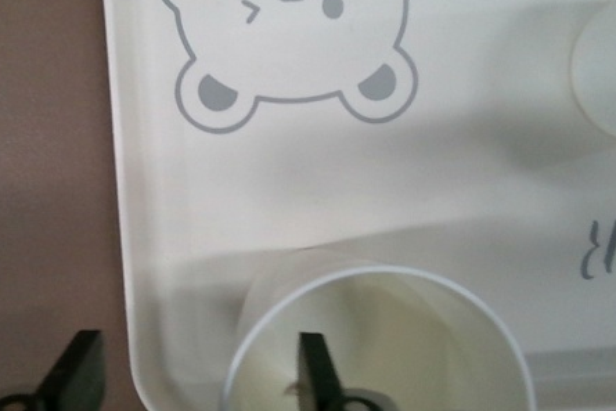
To centre the cup seen at (411, 336) by trimming the frame, which side should I trim, left or right? left
If a tool sits on the right side of the cup seen at (411, 336) in the camera's view and pushes it sideways, will the cup seen at (411, 336) move away from the gripper? no
